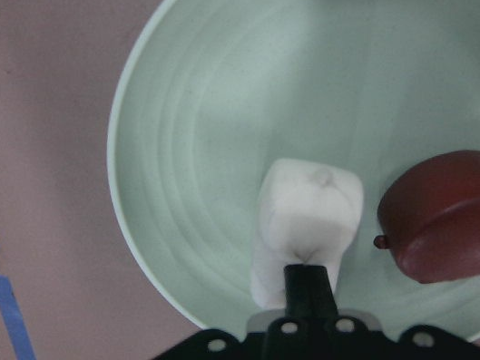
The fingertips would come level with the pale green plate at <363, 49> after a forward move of 1.2 cm.
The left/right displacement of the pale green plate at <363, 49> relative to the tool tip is 2.3 cm right.
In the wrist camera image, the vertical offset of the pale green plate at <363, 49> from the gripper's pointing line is 9.3 cm up.
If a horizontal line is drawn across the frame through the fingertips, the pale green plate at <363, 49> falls above it.
